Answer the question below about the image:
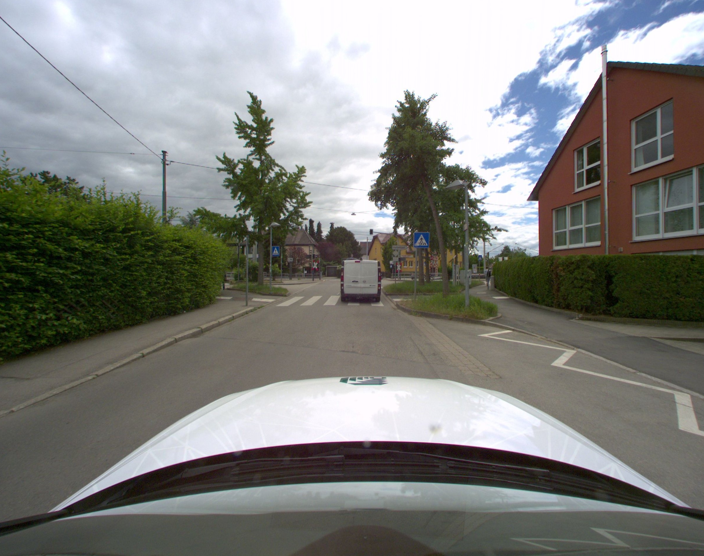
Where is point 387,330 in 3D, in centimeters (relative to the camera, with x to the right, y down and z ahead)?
(88, 129, 707)

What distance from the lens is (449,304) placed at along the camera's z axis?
9274 mm

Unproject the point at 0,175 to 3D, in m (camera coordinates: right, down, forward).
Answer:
(-5.89, -1.70, 4.88)

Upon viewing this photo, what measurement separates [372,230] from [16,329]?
33.1m

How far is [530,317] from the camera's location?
27.3 feet

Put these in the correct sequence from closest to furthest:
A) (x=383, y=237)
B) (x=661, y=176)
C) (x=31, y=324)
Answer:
(x=31, y=324)
(x=661, y=176)
(x=383, y=237)

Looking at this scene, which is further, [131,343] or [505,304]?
[505,304]

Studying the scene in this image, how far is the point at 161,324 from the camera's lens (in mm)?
7609

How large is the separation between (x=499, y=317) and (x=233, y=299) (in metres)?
11.1

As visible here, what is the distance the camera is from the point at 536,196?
1655cm

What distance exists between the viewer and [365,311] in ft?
32.6

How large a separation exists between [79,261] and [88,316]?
1.15 metres

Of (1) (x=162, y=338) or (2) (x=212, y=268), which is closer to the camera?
(1) (x=162, y=338)

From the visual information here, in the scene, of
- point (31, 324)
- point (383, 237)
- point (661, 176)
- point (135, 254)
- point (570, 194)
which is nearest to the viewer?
point (31, 324)

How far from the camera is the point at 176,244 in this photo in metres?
8.56

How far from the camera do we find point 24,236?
512cm

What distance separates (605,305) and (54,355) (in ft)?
44.7

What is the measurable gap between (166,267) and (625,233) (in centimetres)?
1691

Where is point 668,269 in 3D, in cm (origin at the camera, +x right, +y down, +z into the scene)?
(889, -25, 773)

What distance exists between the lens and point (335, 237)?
75.8 m

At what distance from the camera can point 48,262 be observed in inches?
214

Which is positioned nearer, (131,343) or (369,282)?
(131,343)

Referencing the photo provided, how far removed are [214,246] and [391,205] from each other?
7321mm
